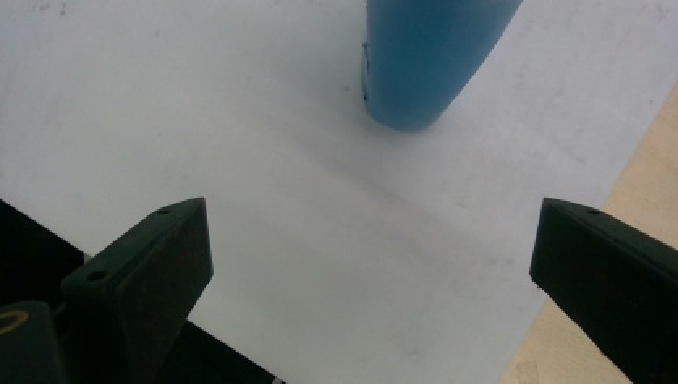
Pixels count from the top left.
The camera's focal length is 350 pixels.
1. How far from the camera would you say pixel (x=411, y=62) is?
11.5 cm
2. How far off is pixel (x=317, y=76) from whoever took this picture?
20.5 cm
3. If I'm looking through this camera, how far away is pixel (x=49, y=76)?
21.9 cm
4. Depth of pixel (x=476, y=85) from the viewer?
19.8 cm
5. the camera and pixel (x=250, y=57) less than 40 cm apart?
yes
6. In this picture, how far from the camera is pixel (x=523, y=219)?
19.3 cm
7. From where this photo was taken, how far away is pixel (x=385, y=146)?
20.1 cm
